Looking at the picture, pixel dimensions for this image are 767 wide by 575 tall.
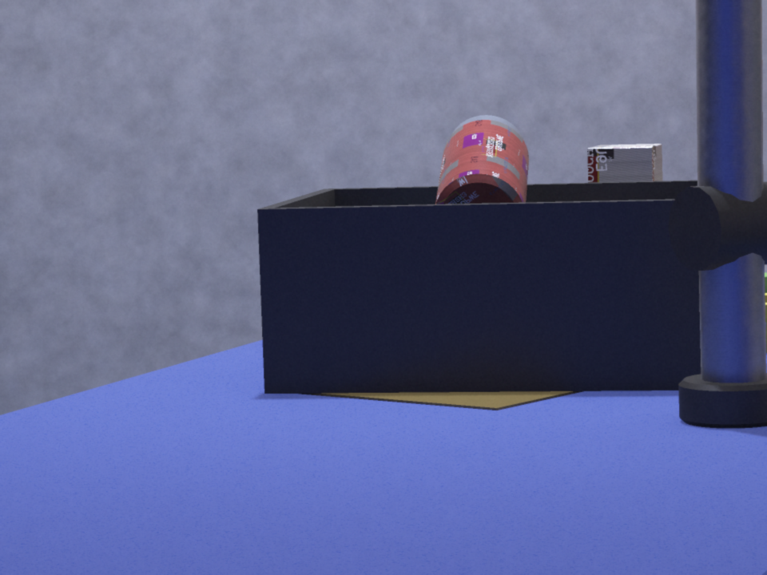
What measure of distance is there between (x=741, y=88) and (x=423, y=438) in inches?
14.96

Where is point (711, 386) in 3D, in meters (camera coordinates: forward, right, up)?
(2.041, 0.265, -0.080)

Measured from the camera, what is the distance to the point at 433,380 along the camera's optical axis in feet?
7.515

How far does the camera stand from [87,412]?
7.397 ft

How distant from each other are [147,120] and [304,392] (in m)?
2.729

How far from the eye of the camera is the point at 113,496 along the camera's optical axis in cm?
182.4

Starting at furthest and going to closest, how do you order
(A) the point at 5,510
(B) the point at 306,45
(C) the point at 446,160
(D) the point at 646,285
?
1. (B) the point at 306,45
2. (C) the point at 446,160
3. (D) the point at 646,285
4. (A) the point at 5,510

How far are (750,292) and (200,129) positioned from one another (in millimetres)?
3026

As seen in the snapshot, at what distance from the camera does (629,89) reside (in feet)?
16.327

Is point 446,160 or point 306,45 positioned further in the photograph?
point 306,45

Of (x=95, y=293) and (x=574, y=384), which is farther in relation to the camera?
(x=95, y=293)

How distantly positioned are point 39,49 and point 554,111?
1022 millimetres

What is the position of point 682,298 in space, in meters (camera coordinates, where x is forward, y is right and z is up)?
(2.242, 0.266, -0.010)

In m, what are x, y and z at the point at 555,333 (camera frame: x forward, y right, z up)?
(2.266, 0.154, -0.041)

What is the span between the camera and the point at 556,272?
2.260m

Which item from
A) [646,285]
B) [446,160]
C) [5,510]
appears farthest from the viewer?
[446,160]

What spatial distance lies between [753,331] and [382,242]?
0.391m

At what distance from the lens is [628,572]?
1.507 m

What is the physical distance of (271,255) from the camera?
230.6 centimetres

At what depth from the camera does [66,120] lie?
16.340 feet

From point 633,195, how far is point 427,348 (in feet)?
1.153

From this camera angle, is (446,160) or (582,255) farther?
(446,160)

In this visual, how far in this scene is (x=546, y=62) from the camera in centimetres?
497.1
